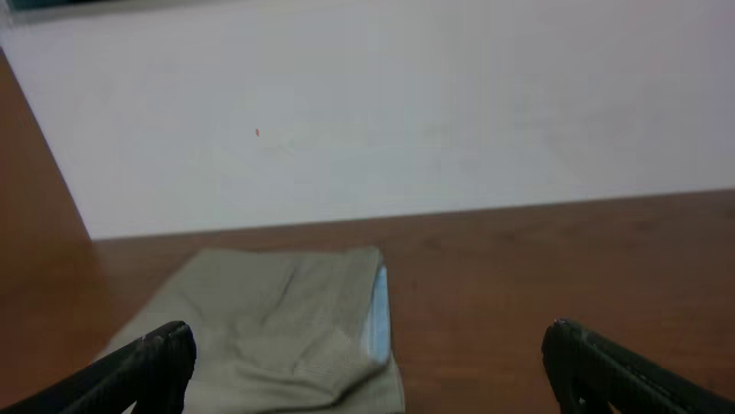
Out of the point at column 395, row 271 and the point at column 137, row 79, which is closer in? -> point at column 395, row 271
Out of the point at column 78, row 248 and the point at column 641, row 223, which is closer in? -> point at column 641, row 223
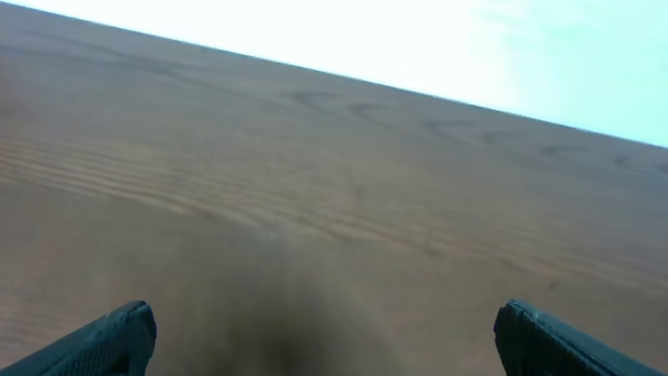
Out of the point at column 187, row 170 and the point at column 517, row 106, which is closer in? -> point at column 187, row 170
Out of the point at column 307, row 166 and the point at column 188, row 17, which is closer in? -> point at column 307, row 166
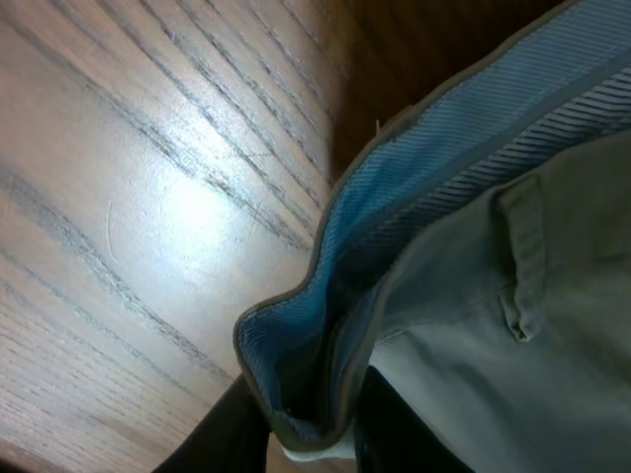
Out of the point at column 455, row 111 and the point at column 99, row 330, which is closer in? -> point at column 455, row 111
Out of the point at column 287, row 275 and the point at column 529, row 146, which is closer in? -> point at column 529, row 146
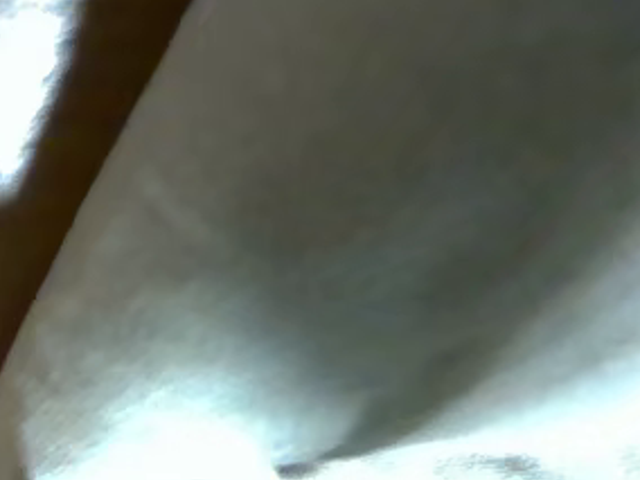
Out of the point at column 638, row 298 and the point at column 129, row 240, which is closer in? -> point at column 129, row 240
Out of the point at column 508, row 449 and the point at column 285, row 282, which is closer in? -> point at column 285, row 282
